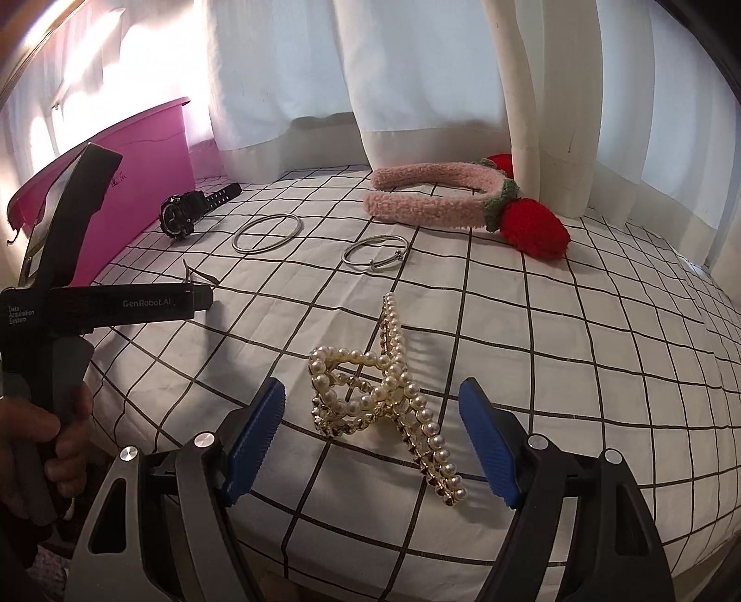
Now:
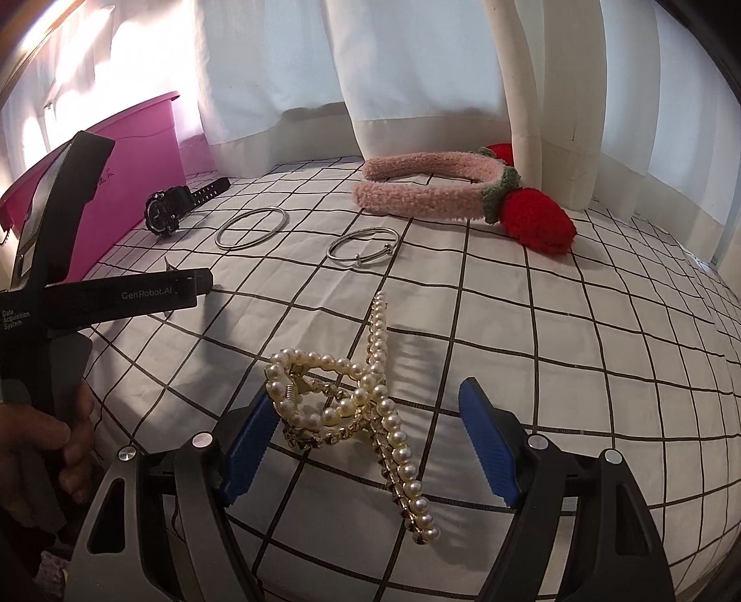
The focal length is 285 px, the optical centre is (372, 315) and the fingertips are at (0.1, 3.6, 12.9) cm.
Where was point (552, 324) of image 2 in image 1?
[547, 323]
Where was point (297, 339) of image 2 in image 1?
[319, 335]
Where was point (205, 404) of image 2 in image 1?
[235, 395]
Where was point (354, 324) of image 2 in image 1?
[370, 322]
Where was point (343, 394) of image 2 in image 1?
[366, 385]
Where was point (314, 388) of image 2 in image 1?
[339, 380]
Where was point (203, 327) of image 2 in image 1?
[227, 325]
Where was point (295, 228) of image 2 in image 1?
[310, 234]
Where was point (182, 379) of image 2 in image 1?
[209, 373]
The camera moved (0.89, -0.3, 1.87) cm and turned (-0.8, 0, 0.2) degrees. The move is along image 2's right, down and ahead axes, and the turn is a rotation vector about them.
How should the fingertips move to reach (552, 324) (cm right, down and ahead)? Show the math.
In image 1: (547, 323)
Lens distortion: too large to triangulate
Estimated depth ≈ 14.5 cm
Right of the camera ≈ 10.7 cm
Down from the camera ≈ 0.5 cm
From the fingertips = (right, down, depth) - fingertips = (10.7, 0.5, 14.5) - (0.1, 3.6, 12.9) = (10.6, -3.1, 1.6) cm
Between the fingers? no
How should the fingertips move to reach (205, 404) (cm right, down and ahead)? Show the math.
In image 1: (235, 395)
Lens distortion: too large to triangulate
Estimated depth ≈ 12.2 cm
Right of the camera ≈ -8.5 cm
Down from the camera ≈ 4.5 cm
From the fingertips = (right, down, depth) - fingertips = (-8.5, 4.5, 12.2) - (0.1, 3.6, 12.9) = (-8.6, 0.9, -0.7) cm
Between the fingers? no
